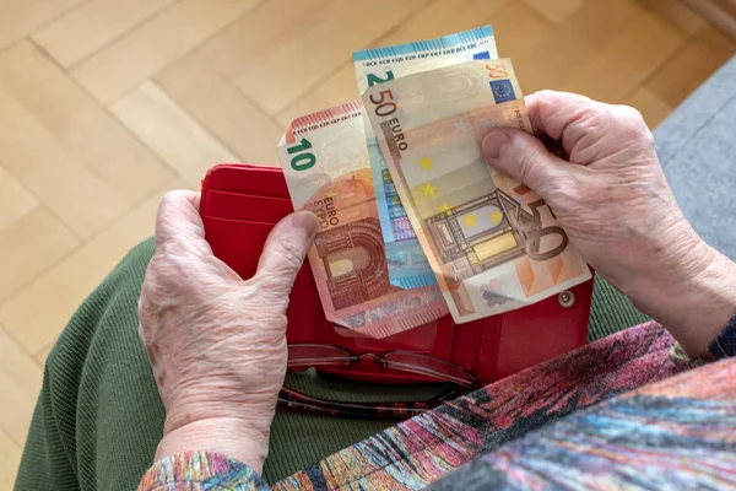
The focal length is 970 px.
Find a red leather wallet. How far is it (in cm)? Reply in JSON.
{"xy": [461, 344], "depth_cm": 53.4}
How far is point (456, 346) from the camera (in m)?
0.535
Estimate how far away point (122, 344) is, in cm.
56.7
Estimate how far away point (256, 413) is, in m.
0.498
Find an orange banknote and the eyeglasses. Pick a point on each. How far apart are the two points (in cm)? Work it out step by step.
Orange banknote: pixel (466, 193), depth ≈ 53.2 cm
Eyeglasses: pixel (384, 363), depth ≈ 53.1 cm
Offset in the image plane ≈ 10.3 cm
Depth offset = 53.2 - 53.1 = 0.1 cm
Total distance = √(offset in the image plane² + depth offset²) = √(10.3² + 0.1²) = 10.3 cm
